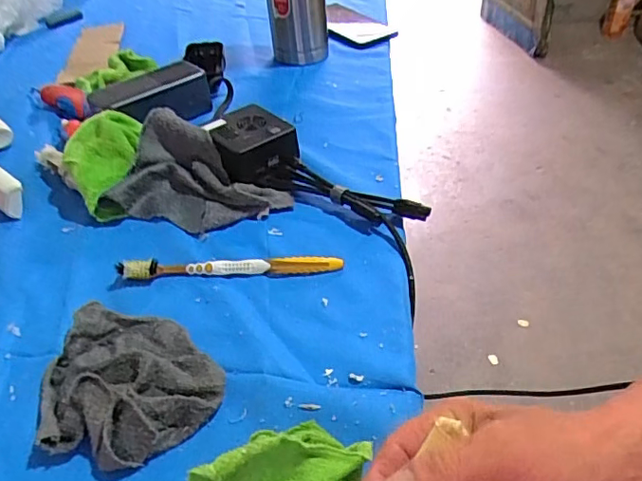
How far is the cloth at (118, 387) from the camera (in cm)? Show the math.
Opposite edges: (40, 387), (225, 387)
True span across the view ≈ 12.9 cm
Span in the image = 225 − 40 = 185 px
Focal length ≈ 540 px
Depth = focal length × true span / span in the image = 540 × 12.9 / 185 = 37.7 cm
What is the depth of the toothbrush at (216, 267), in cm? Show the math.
Opposite edges: (116, 271), (343, 266)
True span across the view ≈ 19.3 cm
Span in the image = √((343 − 116)² + (271 − 266)²) = 227 px
Depth = focal length × true span / span in the image = 540 × 19.3 / 227 = 45.9 cm
